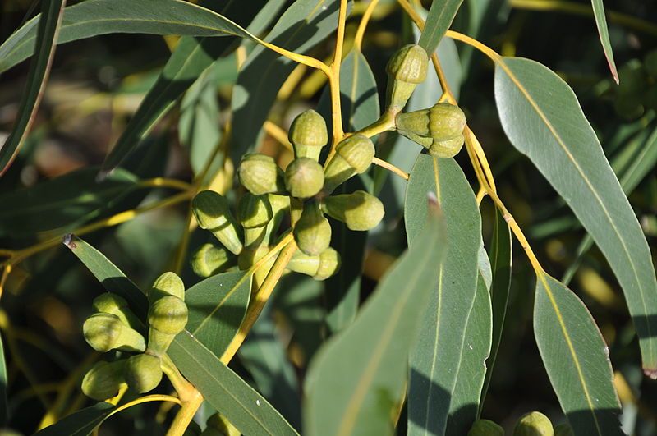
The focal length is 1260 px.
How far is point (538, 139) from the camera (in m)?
0.361
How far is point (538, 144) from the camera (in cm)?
36.1
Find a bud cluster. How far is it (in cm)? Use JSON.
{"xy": [131, 338], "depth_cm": 31.8}
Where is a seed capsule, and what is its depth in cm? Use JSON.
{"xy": [405, 75], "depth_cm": 32.2}
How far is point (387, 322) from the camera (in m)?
0.248
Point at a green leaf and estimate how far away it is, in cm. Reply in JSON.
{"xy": [218, 309], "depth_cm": 32.9}
